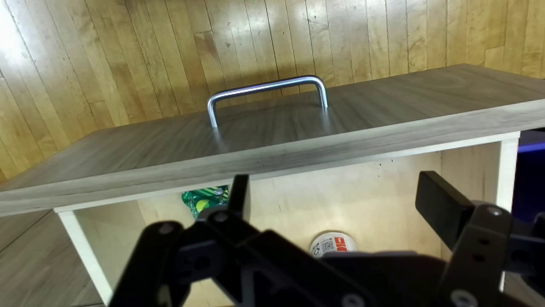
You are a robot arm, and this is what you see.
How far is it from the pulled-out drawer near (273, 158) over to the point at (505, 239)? 14.0 cm.
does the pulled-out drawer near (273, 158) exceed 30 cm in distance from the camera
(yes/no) No.
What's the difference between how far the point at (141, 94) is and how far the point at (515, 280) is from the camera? 65.3 cm.
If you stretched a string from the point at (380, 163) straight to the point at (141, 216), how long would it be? 27.2 cm.
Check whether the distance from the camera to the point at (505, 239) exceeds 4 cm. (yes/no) Yes.
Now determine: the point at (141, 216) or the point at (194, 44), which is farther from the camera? The point at (194, 44).
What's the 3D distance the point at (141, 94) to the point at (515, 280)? 102.5 cm.
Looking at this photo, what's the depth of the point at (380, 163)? 33.4 cm.
